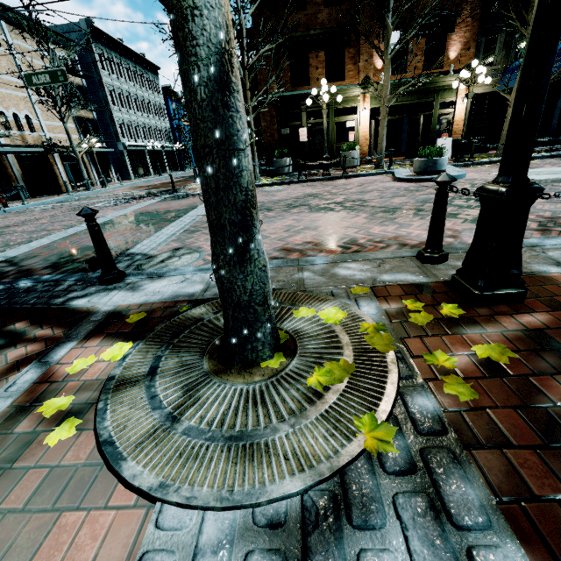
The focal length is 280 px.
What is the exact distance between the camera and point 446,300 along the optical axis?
91.3 inches

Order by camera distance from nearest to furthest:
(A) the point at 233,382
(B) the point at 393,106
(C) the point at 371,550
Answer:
(C) the point at 371,550
(A) the point at 233,382
(B) the point at 393,106

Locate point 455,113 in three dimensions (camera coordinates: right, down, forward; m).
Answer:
(9.31, -8.89, 14.93)

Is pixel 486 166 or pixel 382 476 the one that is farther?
pixel 486 166

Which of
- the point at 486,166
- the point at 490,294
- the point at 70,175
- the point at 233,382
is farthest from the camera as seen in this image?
the point at 70,175

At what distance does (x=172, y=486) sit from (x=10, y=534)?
2.09 feet

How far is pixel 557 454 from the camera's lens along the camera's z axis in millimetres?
1170

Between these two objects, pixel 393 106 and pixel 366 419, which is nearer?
pixel 366 419

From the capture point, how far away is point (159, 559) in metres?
0.96

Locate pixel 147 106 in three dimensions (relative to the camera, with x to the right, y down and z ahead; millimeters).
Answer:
(-16999, -22273, 35906)

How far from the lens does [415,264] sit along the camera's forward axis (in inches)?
117

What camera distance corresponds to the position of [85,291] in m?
3.19

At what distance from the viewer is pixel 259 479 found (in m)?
1.16

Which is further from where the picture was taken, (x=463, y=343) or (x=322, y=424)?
(x=463, y=343)

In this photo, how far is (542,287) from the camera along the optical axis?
237 centimetres

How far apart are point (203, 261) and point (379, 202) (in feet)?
15.4

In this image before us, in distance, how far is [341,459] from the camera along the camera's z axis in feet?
3.92

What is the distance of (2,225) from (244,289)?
1238cm

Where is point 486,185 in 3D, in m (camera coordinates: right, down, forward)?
(1.49, -0.69, 2.03)

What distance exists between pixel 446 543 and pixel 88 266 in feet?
17.0

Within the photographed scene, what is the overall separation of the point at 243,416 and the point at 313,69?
17451mm

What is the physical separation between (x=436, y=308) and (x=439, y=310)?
5cm

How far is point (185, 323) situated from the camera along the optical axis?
232 cm
